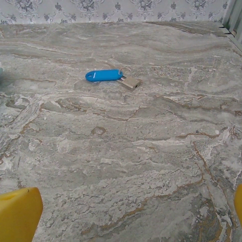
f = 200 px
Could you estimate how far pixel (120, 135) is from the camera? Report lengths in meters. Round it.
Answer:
Estimated at 0.20 m.
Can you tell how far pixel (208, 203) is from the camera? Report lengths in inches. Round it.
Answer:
6 in.
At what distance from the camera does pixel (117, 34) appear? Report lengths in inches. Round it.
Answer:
I'd say 14 in.
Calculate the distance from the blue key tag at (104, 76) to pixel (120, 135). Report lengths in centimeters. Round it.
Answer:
Close to 9 cm.
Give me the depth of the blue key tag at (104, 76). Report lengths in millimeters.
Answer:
Roughly 255 mm from the viewpoint.
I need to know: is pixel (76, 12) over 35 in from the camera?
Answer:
No
